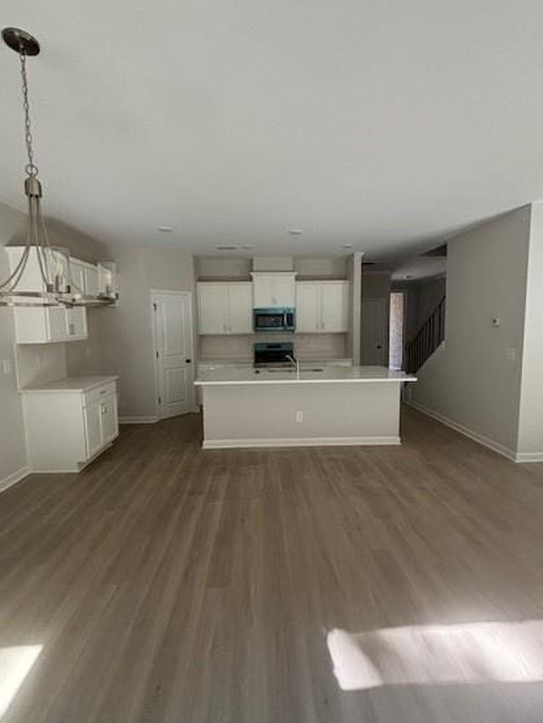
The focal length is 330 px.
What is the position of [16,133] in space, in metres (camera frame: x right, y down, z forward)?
(-1.57, -1.40, 2.02)

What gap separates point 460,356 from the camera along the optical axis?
477cm

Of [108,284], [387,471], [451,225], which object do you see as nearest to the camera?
[108,284]

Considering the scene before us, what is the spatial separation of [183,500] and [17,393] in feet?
6.92

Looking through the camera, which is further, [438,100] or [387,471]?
[387,471]

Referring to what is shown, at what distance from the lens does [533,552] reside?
2.26 metres

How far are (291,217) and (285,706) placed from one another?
3.95 m

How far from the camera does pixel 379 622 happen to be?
1730 mm

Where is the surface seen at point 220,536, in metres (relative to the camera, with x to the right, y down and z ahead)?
(-0.38, 1.28, 2.44)

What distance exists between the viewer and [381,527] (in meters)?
2.54

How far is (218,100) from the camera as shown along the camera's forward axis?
1767 mm

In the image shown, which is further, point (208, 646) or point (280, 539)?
point (280, 539)

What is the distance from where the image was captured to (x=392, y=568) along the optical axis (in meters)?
2.11

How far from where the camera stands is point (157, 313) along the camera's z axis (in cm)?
534

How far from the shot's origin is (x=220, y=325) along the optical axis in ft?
19.8

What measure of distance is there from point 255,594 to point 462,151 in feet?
10.5

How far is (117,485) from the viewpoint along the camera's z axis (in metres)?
3.29

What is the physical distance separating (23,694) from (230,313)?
16.9 feet

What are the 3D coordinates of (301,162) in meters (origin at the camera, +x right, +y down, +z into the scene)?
(0.23, -1.50, 2.48)

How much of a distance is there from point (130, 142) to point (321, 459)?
3416mm

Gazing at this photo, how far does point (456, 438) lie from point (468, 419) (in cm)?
32

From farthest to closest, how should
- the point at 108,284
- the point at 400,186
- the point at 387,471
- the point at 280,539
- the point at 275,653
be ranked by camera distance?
1. the point at 387,471
2. the point at 400,186
3. the point at 280,539
4. the point at 108,284
5. the point at 275,653

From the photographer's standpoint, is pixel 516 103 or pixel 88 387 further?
pixel 88 387
